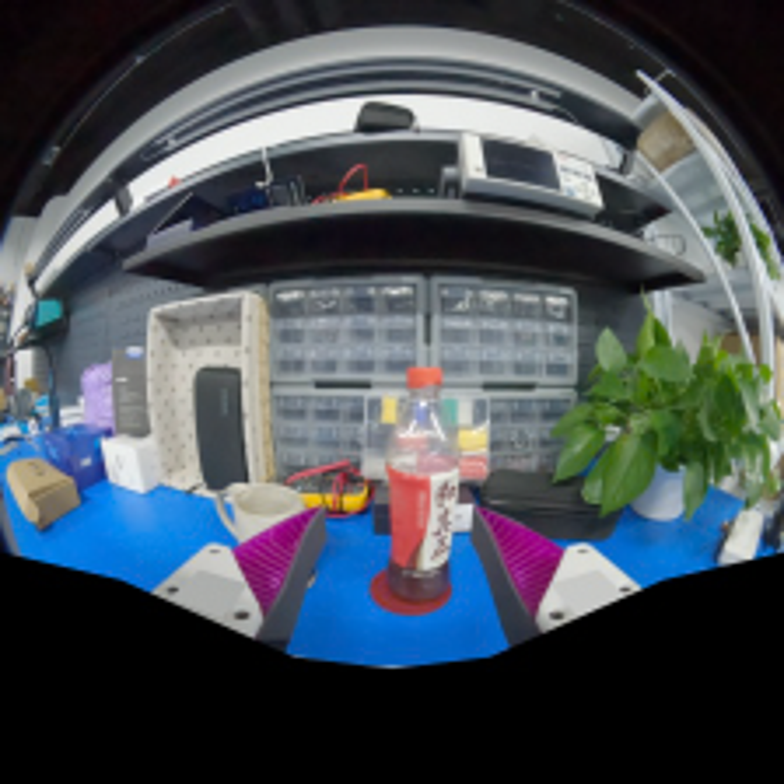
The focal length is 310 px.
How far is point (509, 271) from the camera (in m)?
0.629
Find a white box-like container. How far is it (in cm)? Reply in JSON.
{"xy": [141, 456], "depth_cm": 41.4}
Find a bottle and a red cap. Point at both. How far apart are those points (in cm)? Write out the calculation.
Bottle: at (421, 474), depth ≈ 22.0 cm
Red cap: at (425, 372), depth ≈ 22.9 cm
Gap in the image plane ≈ 7.5 cm
Depth gap = 22.9 - 22.0 = 0.9 cm
Total distance = √(gap in the image plane² + depth gap²) = √(7.5² + 0.9²) = 7.6 cm
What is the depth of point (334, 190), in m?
0.602
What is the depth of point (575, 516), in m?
0.324
